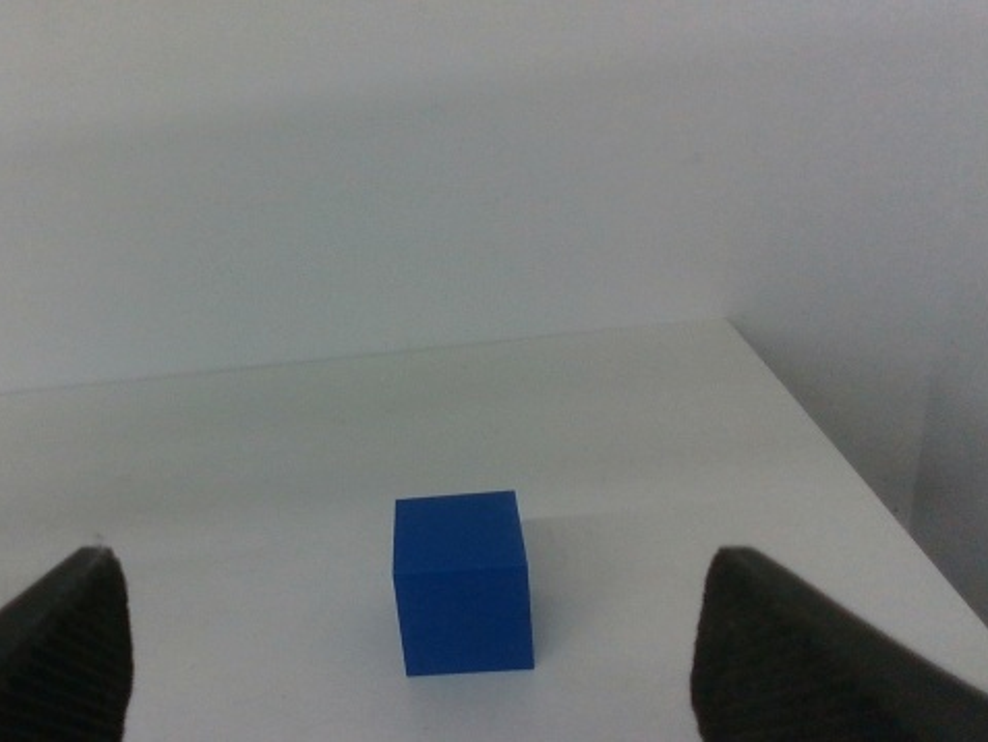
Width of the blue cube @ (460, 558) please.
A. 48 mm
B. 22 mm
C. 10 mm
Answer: A. 48 mm
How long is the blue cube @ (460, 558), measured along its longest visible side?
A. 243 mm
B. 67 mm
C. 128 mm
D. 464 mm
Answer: B. 67 mm
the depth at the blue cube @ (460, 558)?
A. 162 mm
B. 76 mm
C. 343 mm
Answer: C. 343 mm
